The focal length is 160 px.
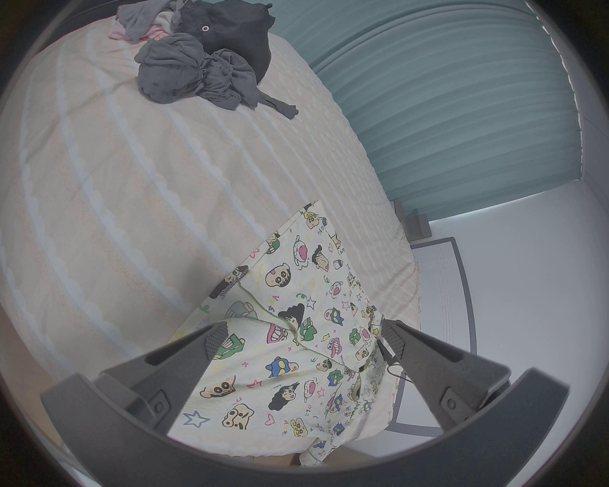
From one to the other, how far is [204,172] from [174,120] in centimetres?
10.4

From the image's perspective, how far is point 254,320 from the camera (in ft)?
0.696

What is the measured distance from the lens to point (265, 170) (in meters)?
0.295

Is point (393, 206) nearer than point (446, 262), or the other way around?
point (446, 262)

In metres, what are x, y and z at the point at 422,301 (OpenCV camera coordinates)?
(0.860, 0.417, 0.990)

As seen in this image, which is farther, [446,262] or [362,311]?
[446,262]

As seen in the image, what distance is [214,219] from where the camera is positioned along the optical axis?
8.17 inches

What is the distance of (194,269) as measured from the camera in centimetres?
17.5

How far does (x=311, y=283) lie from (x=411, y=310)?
0.699 m

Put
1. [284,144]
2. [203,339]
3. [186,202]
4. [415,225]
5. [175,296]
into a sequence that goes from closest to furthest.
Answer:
[203,339] < [175,296] < [186,202] < [284,144] < [415,225]

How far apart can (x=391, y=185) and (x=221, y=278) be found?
1.641 metres

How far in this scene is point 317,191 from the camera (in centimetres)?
41.5

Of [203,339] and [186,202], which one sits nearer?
[203,339]

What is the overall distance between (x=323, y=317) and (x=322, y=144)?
53.2 centimetres

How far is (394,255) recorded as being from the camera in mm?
858

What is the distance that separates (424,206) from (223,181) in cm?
183.4

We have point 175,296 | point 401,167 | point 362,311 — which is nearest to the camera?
point 175,296

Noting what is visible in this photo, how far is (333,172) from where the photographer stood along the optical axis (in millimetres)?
523

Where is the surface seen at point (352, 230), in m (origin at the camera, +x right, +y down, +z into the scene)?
(0.157, -0.044, 0.523)

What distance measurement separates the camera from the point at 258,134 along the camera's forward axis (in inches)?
11.82

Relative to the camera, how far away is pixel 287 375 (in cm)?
22.3

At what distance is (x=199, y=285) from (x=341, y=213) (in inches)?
16.60

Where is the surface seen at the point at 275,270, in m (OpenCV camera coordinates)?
(-0.045, 0.044, 0.260)
